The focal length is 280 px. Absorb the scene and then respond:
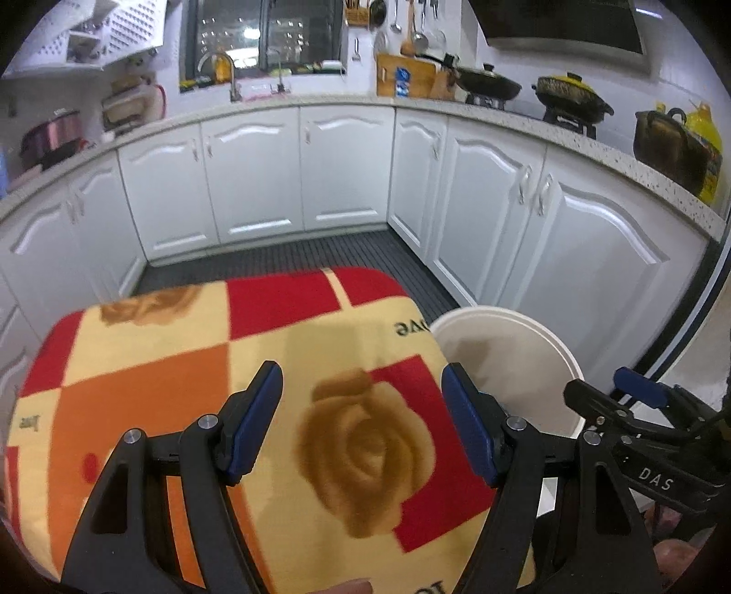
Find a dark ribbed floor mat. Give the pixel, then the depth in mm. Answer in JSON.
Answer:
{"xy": [320, 254], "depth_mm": 1356}

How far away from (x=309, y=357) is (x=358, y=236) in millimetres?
1315

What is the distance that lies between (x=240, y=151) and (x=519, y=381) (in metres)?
1.32

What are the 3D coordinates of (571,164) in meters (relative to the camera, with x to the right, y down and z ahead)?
(0.467, -0.298, 0.441)

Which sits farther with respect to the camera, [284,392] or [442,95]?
[442,95]

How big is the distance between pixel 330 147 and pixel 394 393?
1.25m

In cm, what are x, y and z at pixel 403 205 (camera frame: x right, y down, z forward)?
(20.7, -45.9, 132.6)

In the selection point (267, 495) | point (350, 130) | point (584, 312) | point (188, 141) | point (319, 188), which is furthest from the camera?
point (319, 188)

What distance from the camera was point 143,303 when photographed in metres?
0.30

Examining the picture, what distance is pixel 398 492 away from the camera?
164 millimetres

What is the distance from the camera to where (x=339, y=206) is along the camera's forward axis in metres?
1.41

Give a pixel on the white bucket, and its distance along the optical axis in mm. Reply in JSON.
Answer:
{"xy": [548, 347], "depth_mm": 377}

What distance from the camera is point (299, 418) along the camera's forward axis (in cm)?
20.9

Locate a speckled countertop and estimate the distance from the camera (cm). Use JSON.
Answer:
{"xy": [571, 140], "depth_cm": 39.6}

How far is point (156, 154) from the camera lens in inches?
35.43

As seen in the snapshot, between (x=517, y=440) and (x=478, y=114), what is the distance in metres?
0.87

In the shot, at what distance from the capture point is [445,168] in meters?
0.92

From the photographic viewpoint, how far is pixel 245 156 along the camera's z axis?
108.4cm

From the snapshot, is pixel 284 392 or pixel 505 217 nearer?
pixel 284 392

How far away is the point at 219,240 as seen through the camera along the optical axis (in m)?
1.30
